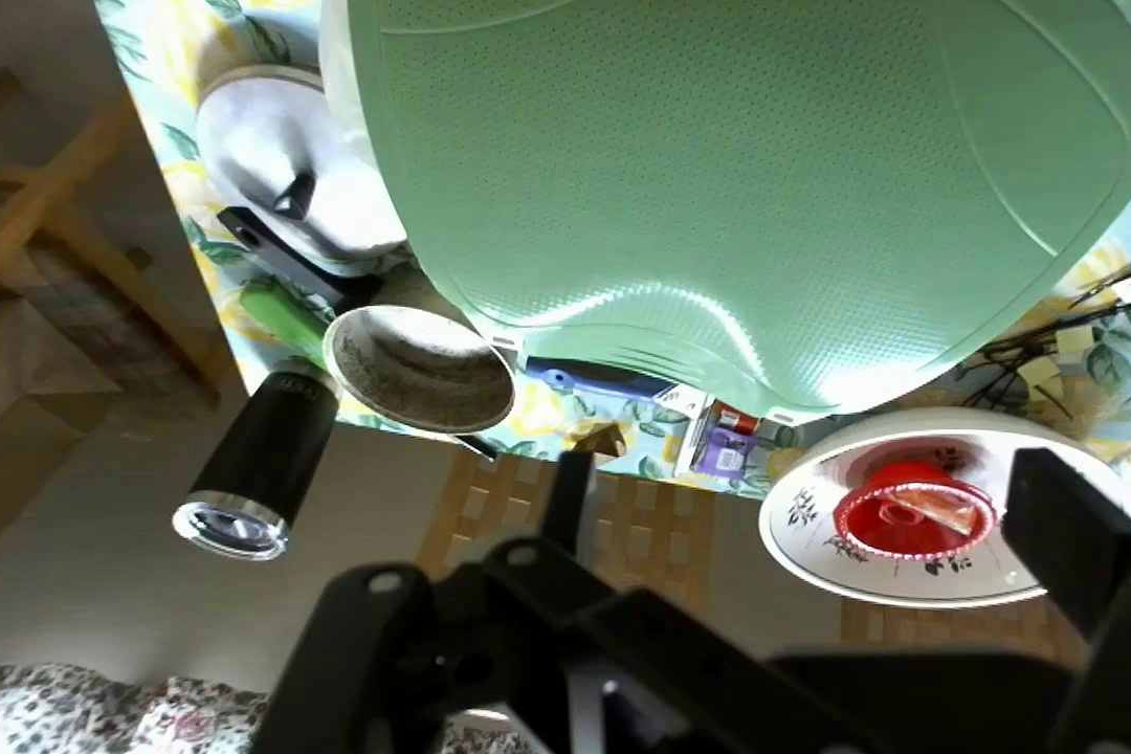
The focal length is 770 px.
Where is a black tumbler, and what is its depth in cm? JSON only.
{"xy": [235, 516], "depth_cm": 62.9}
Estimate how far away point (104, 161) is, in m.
1.187
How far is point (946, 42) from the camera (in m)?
0.234
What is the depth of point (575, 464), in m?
0.149
